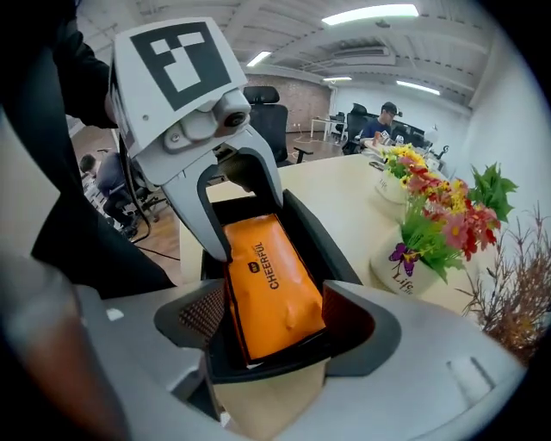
1. What's the depth to the pack seen at (272, 292)? Roughly is fine.
0.1 m
2. What's the depth to the point at (349, 114)? Roughly is fine.
1.5 m
3. What's the depth to the point at (311, 104)? Roughly is fine.
4.4 m
4. What's the depth to the point at (196, 166)? Roughly is fine.
0.1 m
5. What's the depth to the point at (332, 128)? Roughly is fine.
4.7 m
6. What's the depth to the point at (374, 221)? Roughly is fine.
0.3 m
